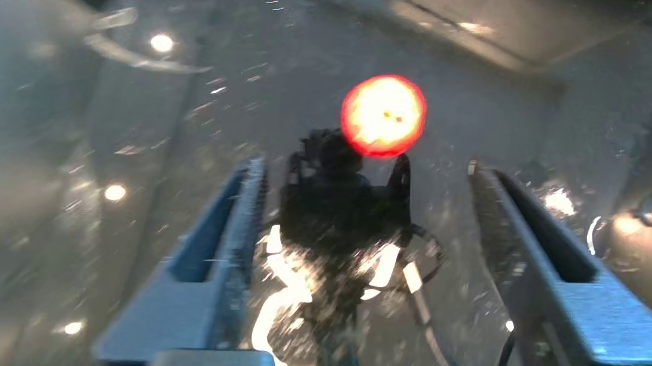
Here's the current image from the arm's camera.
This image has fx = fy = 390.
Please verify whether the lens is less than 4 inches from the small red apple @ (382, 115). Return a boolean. False
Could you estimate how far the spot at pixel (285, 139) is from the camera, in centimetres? The depth is 18.8 centimetres.
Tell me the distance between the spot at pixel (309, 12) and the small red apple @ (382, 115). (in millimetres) approx 68 millimetres
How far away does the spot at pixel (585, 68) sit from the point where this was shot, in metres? That's 0.184 metres.
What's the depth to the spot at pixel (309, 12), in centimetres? It's roughly 18.5 centimetres from the lens.
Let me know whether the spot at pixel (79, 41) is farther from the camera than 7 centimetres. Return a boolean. True
